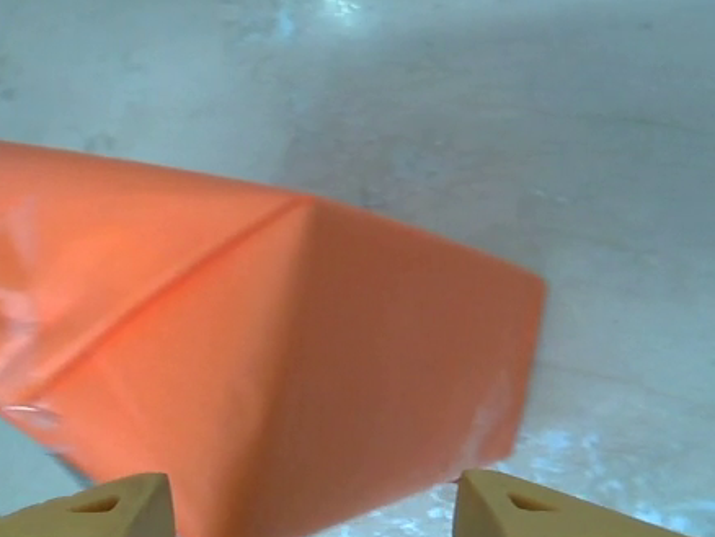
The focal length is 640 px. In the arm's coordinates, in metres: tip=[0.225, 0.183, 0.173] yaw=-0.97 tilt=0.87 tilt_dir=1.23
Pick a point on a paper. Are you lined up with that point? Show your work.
Paper: pixel (281, 356)
Where the gripper would land if lowered vertically: (580, 443)
Error right in the image ≈ -0.019 m
Error up in the image ≈ 0.022 m
Image right, in the arm's axes = (cos(yaw), sin(yaw)) = (cos(-0.97), sin(-0.97)) = (0.565, -0.825)
Image up, in the arm's axes = (-sin(yaw), cos(yaw)) = (0.825, 0.565)
Move = error right × image right + error up × image up = -0.019 × (0.565, -0.825) + 0.022 × (0.825, 0.565) = (0.007, 0.028) m
Target = tip + move = (0.225, 0.183) + (0.007, 0.028) = (0.232, 0.211) m
Distance to move = √(0.007² + 0.028²) = 0.029 m
Lined up (within 0.02 m)? 0.029 ≥ 0.02, so no
